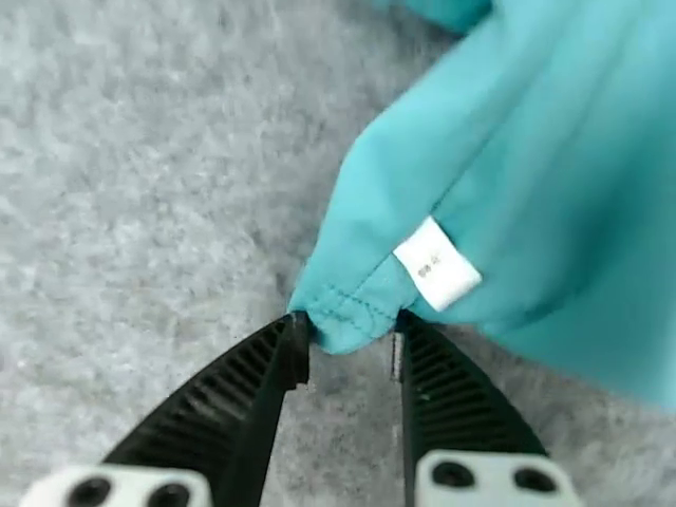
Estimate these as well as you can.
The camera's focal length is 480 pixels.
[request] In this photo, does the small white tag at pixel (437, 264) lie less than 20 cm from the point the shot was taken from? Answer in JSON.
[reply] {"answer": true}
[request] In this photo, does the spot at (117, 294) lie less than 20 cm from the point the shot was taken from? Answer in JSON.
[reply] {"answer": true}
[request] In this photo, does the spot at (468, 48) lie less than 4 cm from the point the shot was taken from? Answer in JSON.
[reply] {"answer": false}
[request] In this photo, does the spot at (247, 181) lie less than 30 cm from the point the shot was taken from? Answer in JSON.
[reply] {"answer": true}
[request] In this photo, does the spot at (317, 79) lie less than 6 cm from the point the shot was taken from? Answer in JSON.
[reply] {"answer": false}
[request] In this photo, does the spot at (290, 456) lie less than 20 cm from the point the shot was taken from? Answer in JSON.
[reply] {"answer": true}
